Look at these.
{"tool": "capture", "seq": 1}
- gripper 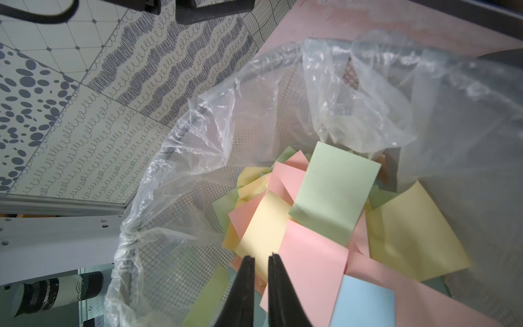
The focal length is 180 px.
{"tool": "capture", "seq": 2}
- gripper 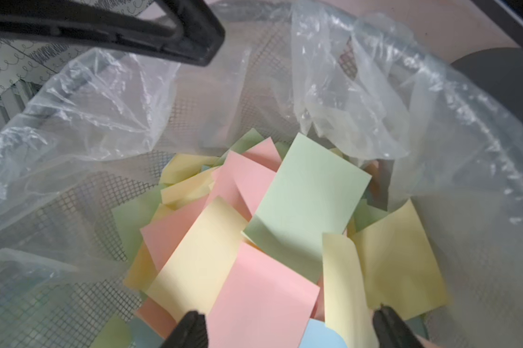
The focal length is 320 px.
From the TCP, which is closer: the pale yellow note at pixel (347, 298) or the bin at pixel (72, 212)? The pale yellow note is nearer.
